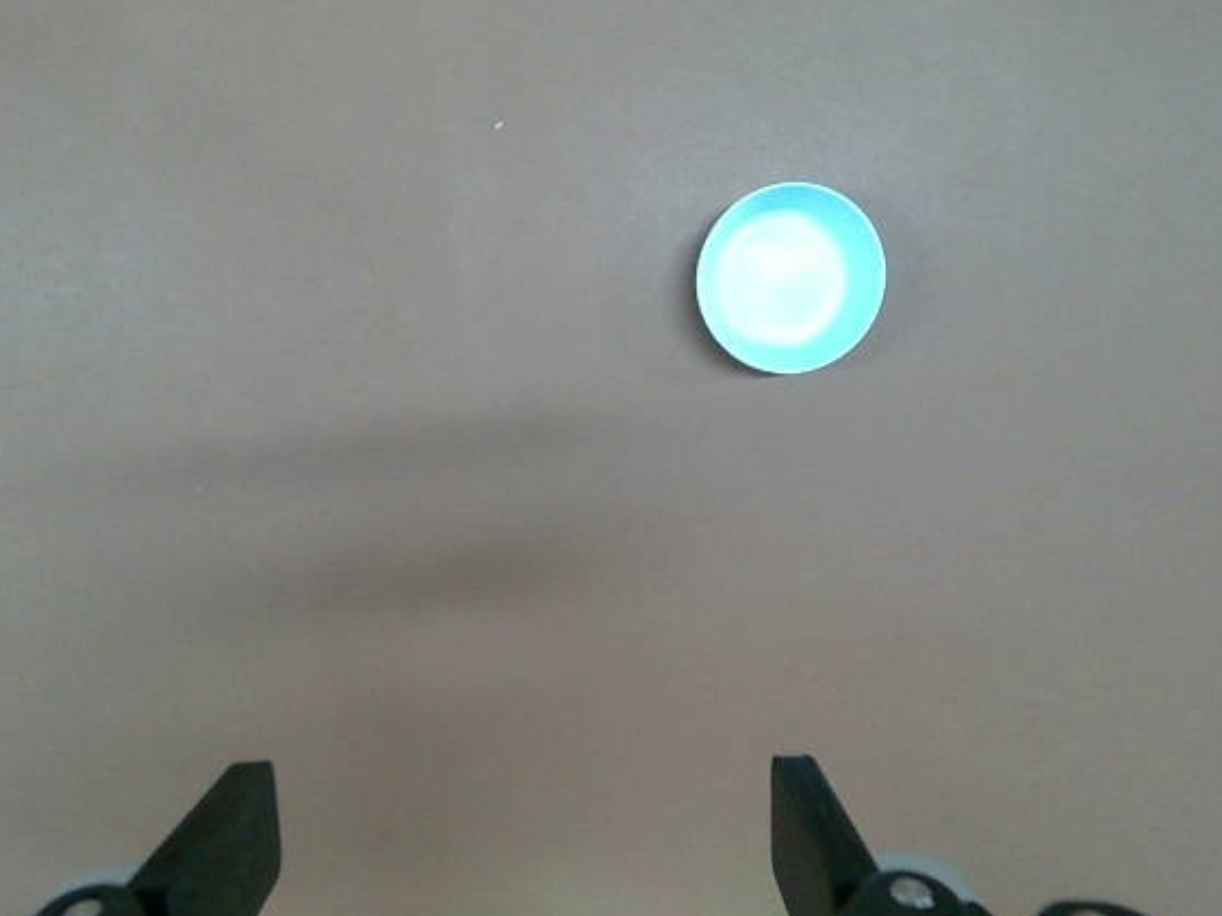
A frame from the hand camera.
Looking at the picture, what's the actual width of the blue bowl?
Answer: 12.2 centimetres
